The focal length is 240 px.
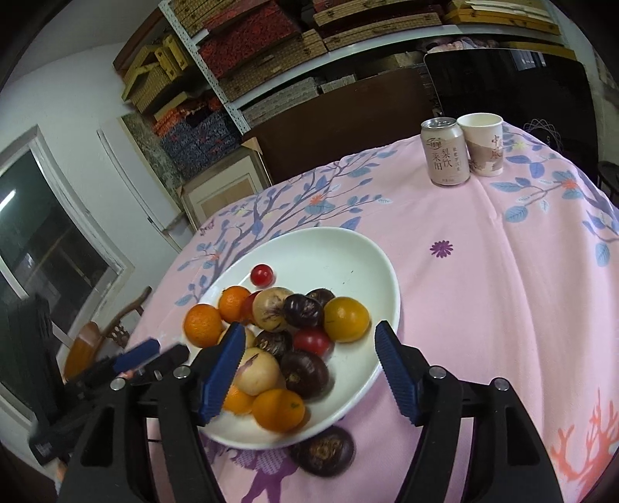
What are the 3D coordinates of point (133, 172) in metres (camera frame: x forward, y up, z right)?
(1.049, 0.548, -1.064)

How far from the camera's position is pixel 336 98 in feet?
2.758

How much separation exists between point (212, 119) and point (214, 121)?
0.070ft

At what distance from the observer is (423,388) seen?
71 millimetres

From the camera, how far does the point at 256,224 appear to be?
0.465 meters

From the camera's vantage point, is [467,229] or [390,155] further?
[390,155]

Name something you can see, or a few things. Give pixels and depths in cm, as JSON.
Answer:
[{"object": "white plate", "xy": [348, 248], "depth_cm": 25.6}, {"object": "can", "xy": [445, 155], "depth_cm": 25.6}, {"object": "dark plum", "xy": [303, 309], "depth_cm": 17.6}]

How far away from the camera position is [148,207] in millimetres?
1166

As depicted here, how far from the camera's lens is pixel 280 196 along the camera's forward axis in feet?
1.654

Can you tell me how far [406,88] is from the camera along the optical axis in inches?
28.80

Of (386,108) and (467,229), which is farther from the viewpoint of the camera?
(386,108)

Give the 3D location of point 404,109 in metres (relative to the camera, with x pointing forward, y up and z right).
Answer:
(0.798, 0.656, 0.395)

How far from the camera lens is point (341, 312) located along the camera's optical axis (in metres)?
0.178

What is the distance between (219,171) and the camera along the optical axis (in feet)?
3.785

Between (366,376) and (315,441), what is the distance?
60mm

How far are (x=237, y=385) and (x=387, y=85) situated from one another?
108.8 centimetres

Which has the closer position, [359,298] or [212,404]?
[212,404]

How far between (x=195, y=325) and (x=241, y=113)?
1169 mm
